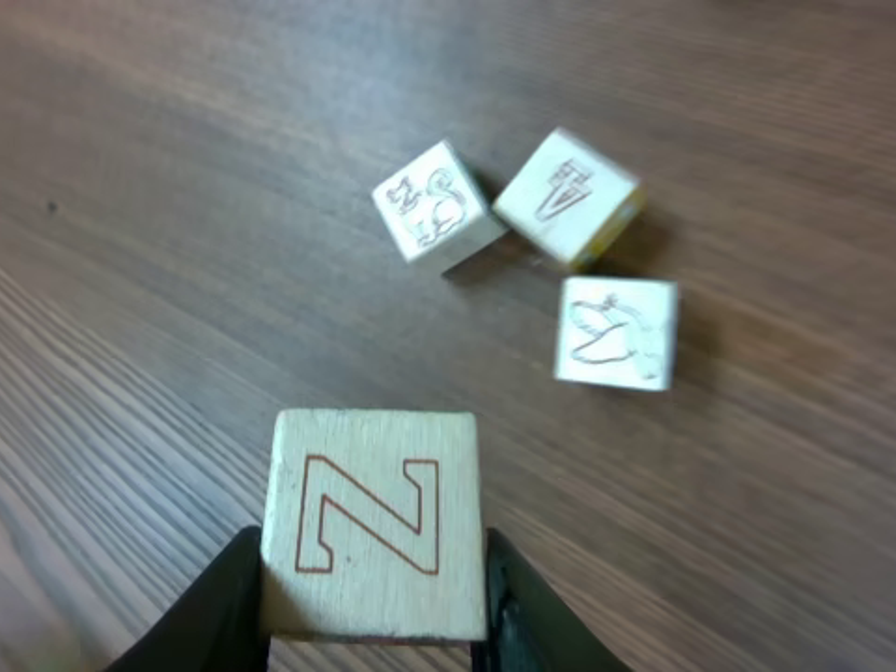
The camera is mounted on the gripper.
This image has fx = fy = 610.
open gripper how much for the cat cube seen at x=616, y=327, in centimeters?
3.1

